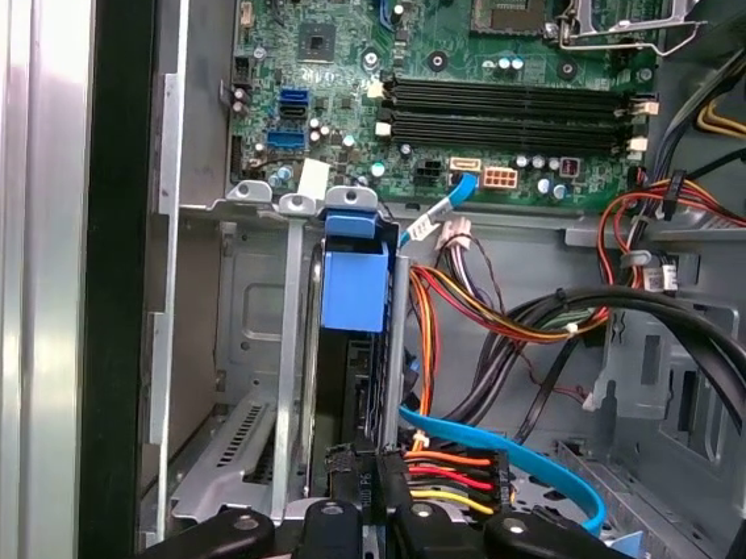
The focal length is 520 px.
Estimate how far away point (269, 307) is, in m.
0.339
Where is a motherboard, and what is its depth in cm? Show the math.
Location: (405, 71)
Edges: (233, 66), (651, 88)
Size in pixels = sqrt((651 - 233)^2 + (88 - 66)^2) = 419 px
Real size: about 24.5 cm
Distance = focal length * real size / size in pixels = 520 * 24.5 / 419 = 30.4 cm
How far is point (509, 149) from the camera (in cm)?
30.3
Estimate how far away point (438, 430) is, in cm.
22.9
